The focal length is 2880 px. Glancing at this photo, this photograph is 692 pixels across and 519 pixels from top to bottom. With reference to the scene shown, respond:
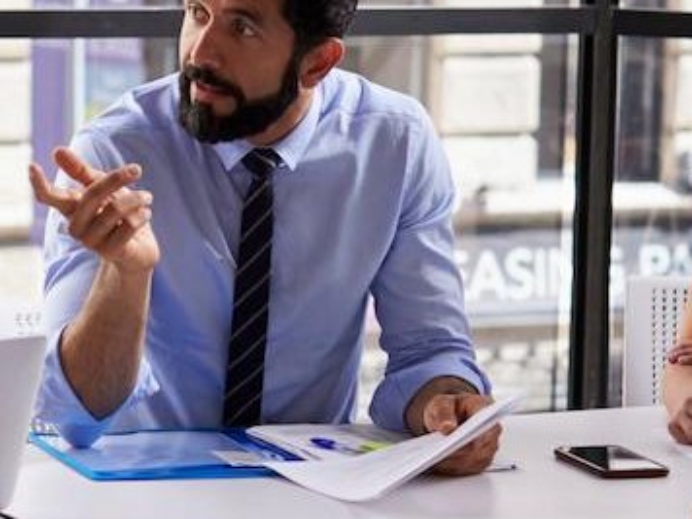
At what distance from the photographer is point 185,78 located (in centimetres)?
362

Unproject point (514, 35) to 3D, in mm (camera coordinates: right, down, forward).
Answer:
(331, -443, 5773)

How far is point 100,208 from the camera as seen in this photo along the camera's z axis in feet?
10.6

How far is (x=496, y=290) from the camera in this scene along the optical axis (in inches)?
240

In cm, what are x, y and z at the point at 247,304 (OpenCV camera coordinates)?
(-12, 6, 367)

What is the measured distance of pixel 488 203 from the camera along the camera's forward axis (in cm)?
610

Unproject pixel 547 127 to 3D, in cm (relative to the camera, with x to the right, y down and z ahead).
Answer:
(41, -27, 593)

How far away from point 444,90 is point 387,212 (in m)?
2.18

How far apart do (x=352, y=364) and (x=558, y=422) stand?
0.28m

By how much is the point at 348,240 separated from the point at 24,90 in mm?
1862

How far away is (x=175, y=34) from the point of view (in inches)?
209

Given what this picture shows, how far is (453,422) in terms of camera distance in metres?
3.44

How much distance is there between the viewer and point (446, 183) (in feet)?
12.5

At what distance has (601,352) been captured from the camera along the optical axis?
19.3 ft

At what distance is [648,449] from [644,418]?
8.4 inches

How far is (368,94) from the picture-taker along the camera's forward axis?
12.5 feet

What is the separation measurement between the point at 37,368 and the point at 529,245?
319 cm

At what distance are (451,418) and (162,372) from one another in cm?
43
